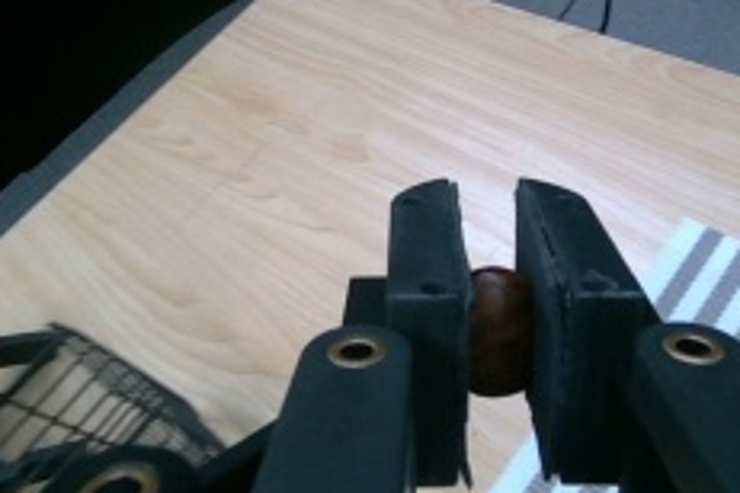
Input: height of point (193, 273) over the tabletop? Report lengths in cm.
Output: 0.0 cm
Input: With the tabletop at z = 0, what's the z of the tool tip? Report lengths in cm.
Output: 29.3 cm
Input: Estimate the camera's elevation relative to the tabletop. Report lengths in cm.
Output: 38.7 cm
